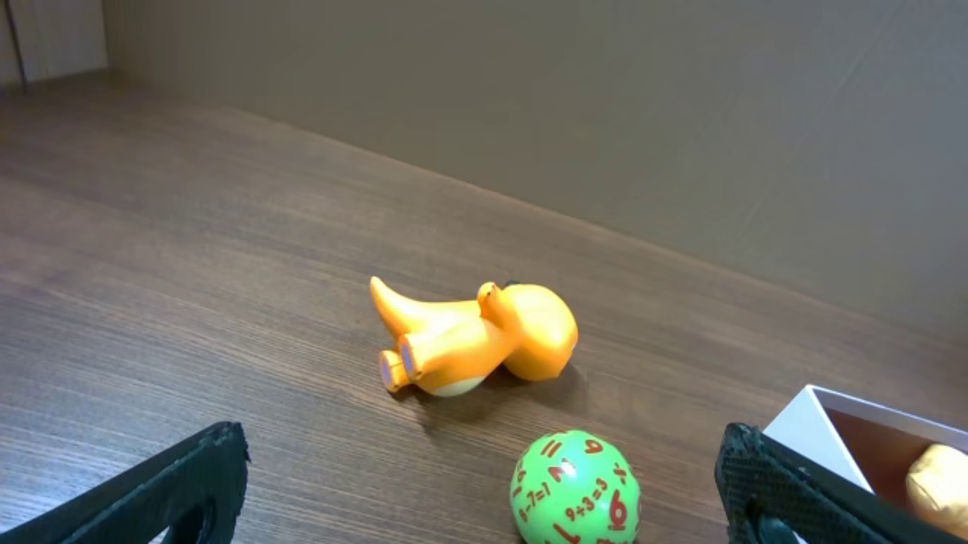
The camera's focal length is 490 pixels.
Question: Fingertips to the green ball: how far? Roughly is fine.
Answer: Approximately 152 millimeters.

